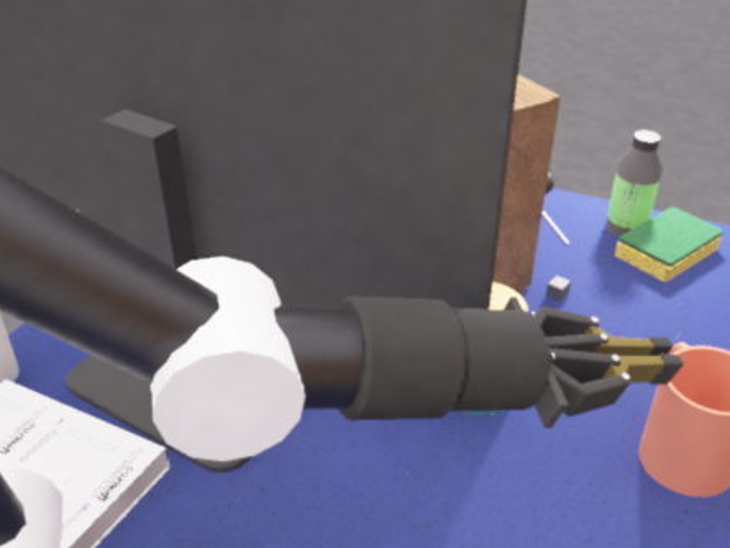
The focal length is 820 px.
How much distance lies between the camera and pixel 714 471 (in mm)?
670

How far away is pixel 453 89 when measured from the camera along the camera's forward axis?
478mm

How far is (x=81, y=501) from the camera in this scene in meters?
0.655

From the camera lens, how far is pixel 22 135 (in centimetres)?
76.5

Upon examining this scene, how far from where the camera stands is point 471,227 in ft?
1.703

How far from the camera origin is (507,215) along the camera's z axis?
2.776ft

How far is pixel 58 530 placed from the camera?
512mm

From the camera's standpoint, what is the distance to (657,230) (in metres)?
0.989

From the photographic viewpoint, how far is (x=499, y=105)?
0.466 metres
